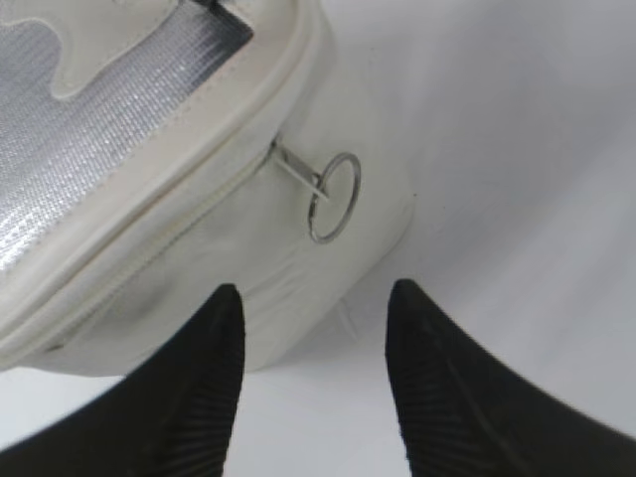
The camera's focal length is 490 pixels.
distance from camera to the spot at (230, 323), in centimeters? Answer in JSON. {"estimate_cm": 10.3}
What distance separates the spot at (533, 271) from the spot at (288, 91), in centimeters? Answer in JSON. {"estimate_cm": 15.1}
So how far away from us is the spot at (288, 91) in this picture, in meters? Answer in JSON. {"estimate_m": 0.114}
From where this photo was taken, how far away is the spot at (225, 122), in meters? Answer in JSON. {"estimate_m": 0.107}
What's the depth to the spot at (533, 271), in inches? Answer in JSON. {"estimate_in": 8.4}
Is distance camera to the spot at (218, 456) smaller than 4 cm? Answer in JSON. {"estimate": false}
